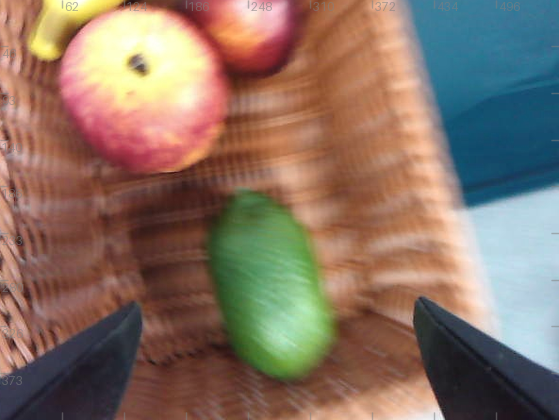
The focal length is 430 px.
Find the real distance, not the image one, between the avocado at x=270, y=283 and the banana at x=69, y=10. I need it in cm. ~15.7 cm.
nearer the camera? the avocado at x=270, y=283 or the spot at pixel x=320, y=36 The avocado at x=270, y=283.
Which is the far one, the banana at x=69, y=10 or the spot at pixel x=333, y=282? The spot at pixel x=333, y=282.
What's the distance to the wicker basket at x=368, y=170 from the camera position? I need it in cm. ~22.9 cm.
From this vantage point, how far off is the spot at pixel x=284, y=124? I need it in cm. ~25.2 cm.
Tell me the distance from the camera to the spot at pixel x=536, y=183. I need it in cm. ~27.4 cm.
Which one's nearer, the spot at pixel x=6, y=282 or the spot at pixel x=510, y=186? The spot at pixel x=6, y=282.
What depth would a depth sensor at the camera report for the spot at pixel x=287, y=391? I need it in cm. ~18.9 cm.
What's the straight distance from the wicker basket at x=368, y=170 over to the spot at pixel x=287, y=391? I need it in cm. ~11.7 cm.
